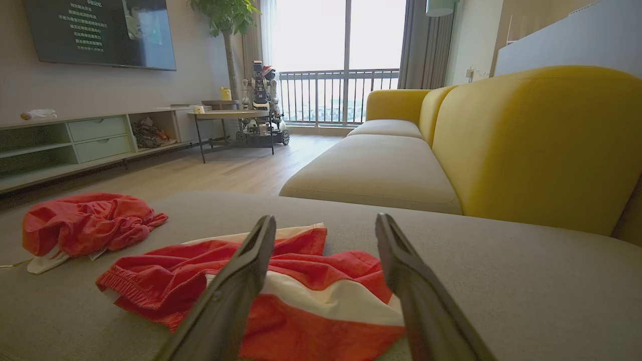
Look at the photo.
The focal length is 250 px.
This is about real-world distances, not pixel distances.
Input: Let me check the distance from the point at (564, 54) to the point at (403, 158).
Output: 66.1 cm
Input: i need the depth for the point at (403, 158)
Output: 106.0 cm
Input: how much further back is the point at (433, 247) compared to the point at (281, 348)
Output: 14.9 cm
